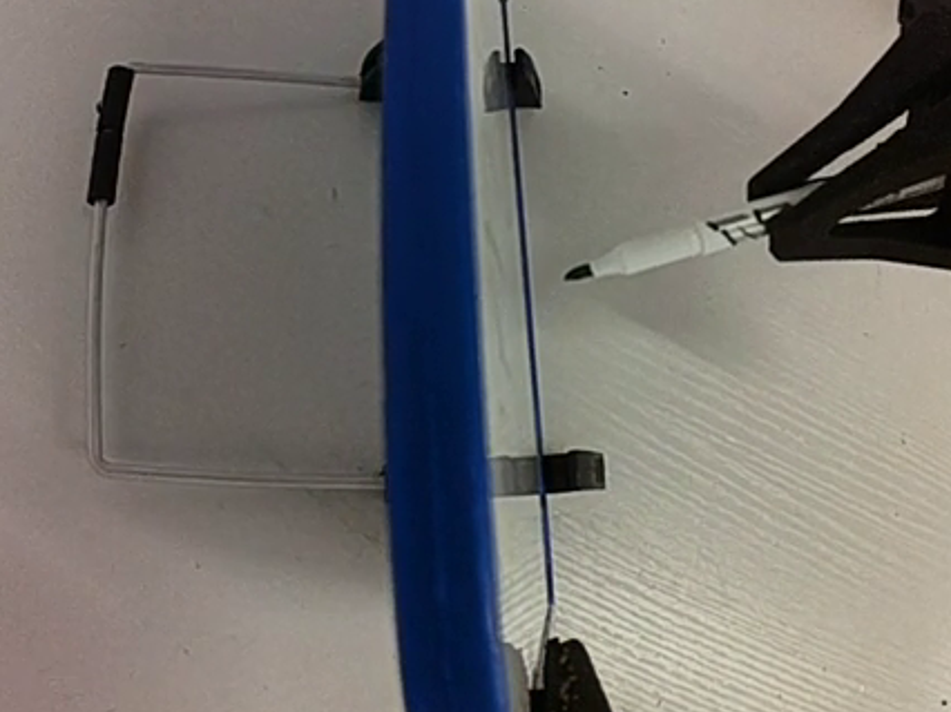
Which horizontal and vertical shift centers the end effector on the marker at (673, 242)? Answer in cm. right by 3.6 cm, then up by 1.3 cm
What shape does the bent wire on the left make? It makes three sides of a rectangle, like a squared-off U.
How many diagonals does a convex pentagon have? Five
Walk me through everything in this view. A long blue strip runs top to bottom through the middle, with a thin dark blue line beside it and a bent wire frame with a black sleeve off to the left. On the right, black gripper fingers hold a white marker with a dark tip pointing left. The surface behind is pale, with wood-like grain showing at the lower right.
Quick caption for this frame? Black gripper fingers hold a white marker over a pale surface, next to a blue-edged object with a wire frame.
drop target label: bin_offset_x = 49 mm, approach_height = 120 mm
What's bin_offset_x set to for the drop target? 49 mm
